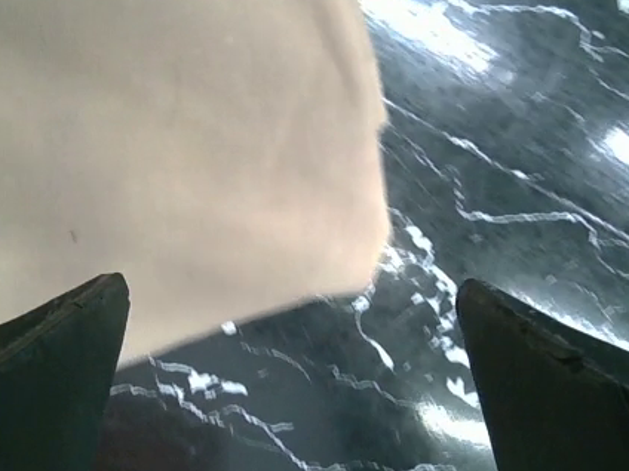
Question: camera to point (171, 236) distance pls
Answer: Somewhere near 18.2 cm.

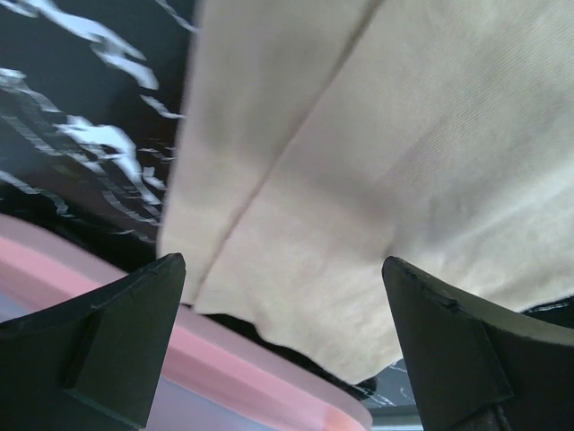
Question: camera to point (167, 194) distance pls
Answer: Somewhere near 18.2 cm.

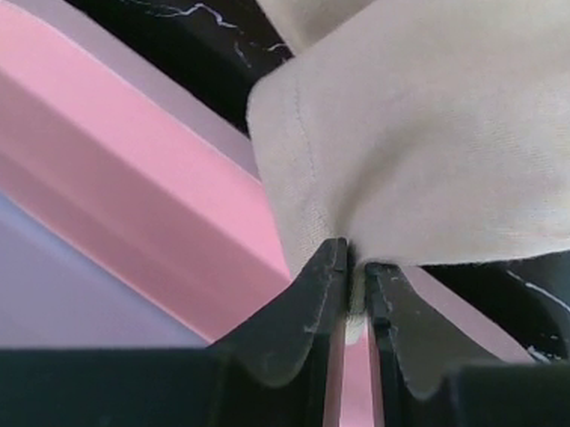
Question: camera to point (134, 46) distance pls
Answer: Somewhere near 27.3 cm.

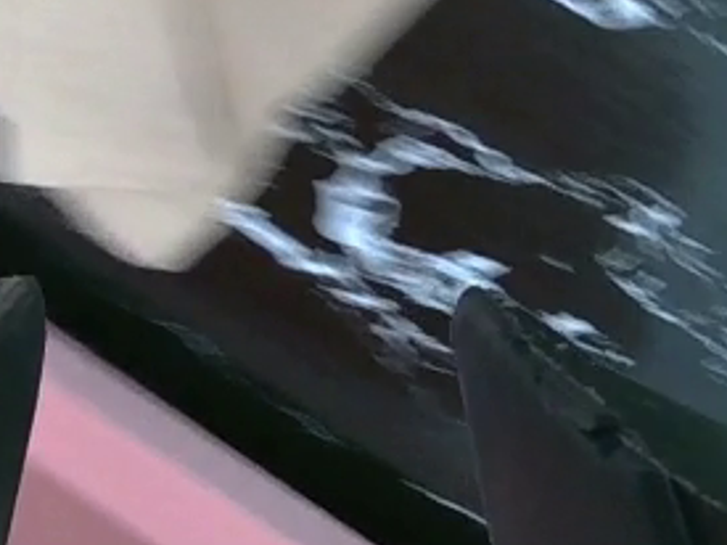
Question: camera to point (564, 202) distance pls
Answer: Somewhere near 23.2 cm.

